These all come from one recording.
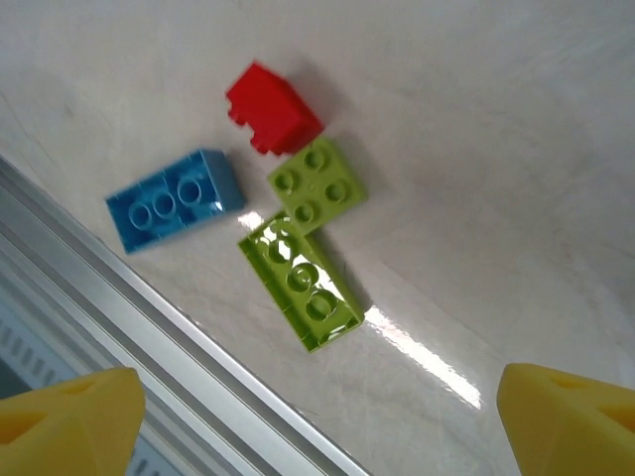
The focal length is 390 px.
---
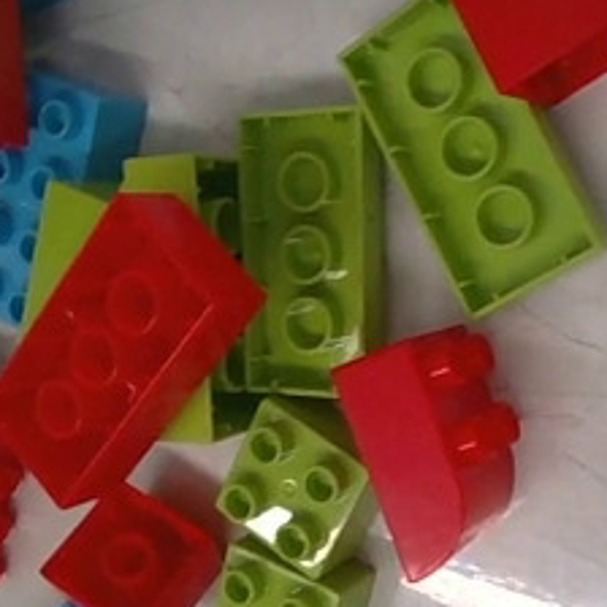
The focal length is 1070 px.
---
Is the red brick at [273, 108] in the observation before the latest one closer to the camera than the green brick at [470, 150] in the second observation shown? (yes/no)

yes

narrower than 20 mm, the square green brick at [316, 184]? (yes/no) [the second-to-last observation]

no

